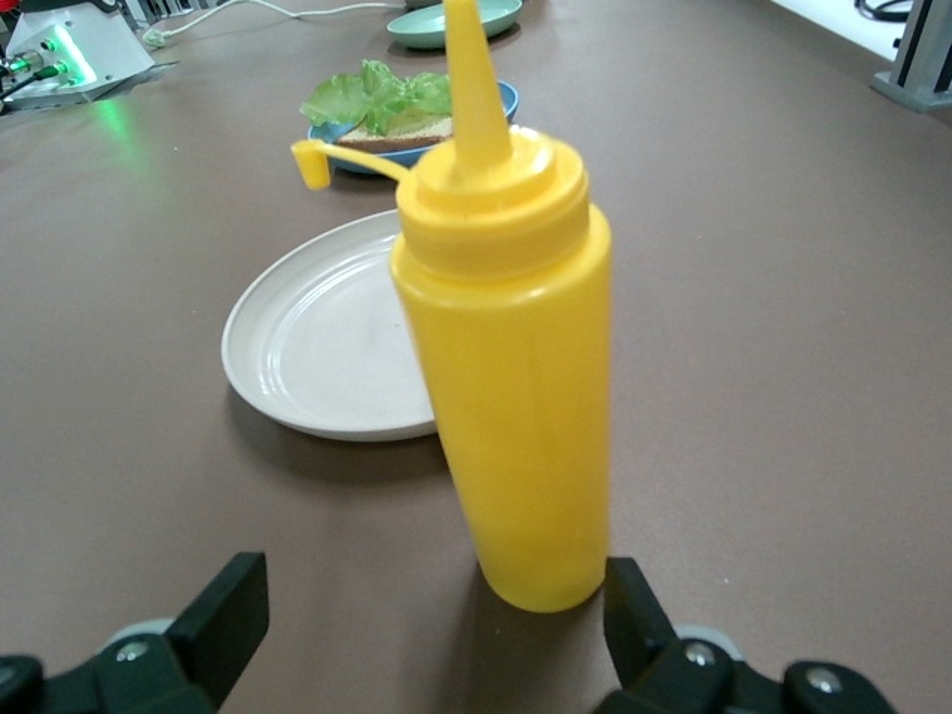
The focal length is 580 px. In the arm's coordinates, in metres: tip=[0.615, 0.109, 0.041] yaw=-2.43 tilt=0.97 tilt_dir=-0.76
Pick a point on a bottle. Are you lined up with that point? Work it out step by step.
Bottle: at (500, 261)
Where the gripper would land if lowered vertically: (469, 635)
Error right in the image: about 0.030 m
Error up in the image: about 0.006 m
Image right, in the arm's axes = (cos(yaw), sin(yaw)) = (cos(-2.43), sin(-2.43)) = (-0.757, -0.653)
Image up, in the arm's axes = (-sin(yaw), cos(yaw)) = (0.653, -0.757)
Move = error right * image right + error up * image up = 0.030 * (-0.757, -0.653) + 0.006 * (0.653, -0.757) = (-0.019, -0.024) m
Goal = tip + move = (0.615, 0.109) + (-0.019, -0.024) = (0.596, 0.085) m
Distance to move = sqrt((-0.019)^2 + (-0.024)^2) = 0.031 m
Lined up (within 0.02 m)? 0.031 >= 0.02, so no
